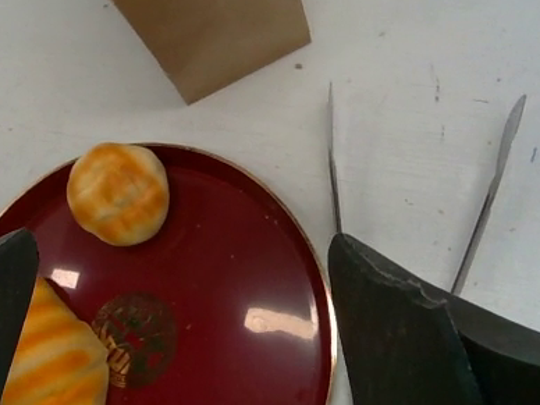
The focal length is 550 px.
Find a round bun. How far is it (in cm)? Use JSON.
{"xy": [117, 187], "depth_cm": 39.7}
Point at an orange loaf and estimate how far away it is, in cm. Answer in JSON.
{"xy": [56, 386], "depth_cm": 36.3}
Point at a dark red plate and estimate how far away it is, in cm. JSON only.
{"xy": [213, 312], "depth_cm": 40.2}
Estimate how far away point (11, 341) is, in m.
0.133
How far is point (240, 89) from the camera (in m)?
0.469
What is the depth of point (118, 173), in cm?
39.8
